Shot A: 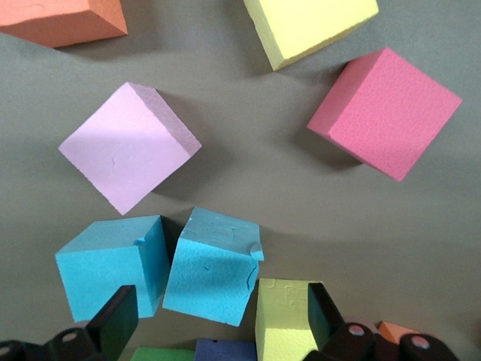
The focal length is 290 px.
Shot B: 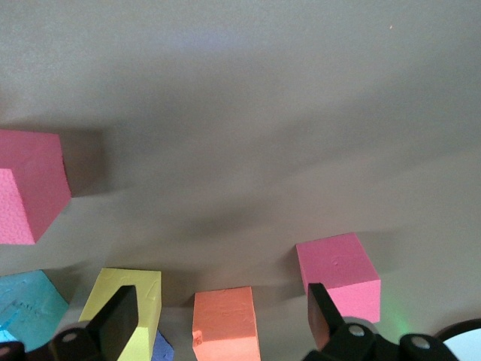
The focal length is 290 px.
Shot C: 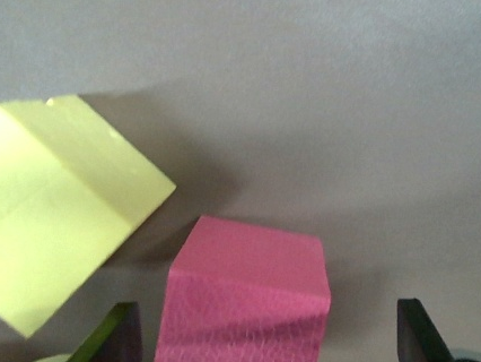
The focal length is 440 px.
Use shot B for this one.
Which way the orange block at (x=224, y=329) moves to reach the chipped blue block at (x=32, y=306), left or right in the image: left.
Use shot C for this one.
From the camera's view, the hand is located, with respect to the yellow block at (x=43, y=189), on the right.
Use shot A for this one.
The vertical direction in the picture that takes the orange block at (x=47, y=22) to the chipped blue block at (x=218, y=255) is down.
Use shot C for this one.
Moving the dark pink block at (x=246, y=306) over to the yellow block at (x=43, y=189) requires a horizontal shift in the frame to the left.
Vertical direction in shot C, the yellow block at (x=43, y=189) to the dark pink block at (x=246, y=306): down.
